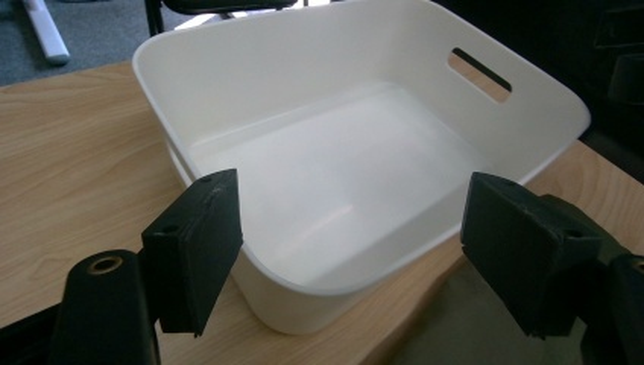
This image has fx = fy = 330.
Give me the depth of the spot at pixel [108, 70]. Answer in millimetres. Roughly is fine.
318 mm
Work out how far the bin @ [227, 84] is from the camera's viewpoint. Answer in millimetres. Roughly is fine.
259 mm
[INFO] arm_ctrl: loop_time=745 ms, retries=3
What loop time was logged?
745 ms
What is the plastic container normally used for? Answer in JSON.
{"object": "plastic container", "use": "storing and carrying items"}
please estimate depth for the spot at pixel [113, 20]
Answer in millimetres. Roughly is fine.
1408 mm
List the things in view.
In view are a white plastic bin, a wood-grain table, two black gripper jaws, a grey carpeted floor and part of some furniture behind.
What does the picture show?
A robot gripper's two black jaws are positioned over an empty white plastic bin on a wooden table.
